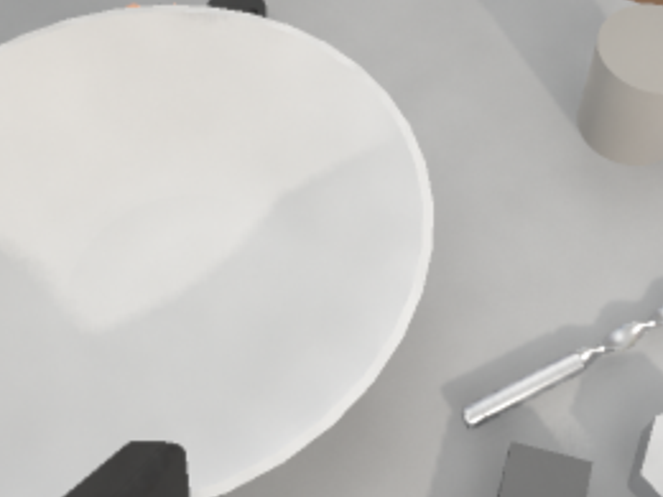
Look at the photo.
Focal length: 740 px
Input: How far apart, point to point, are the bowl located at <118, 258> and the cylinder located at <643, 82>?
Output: 187 millimeters.
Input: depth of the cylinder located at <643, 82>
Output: 237 millimeters.
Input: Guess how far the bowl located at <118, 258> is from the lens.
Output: 267 millimeters.
